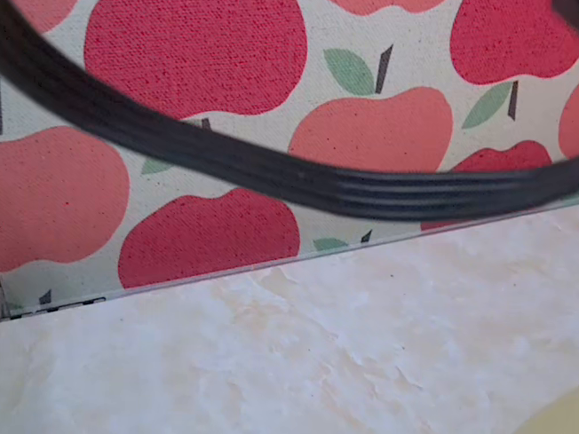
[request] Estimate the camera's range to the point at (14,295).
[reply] Approx. 57.6 cm
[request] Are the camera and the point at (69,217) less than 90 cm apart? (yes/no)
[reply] Yes
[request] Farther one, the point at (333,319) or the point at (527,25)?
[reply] The point at (527,25)
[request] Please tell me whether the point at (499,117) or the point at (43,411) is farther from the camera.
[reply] The point at (499,117)
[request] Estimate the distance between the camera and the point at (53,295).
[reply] Approx. 58.6 cm
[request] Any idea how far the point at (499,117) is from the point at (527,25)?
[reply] Approx. 9.6 cm
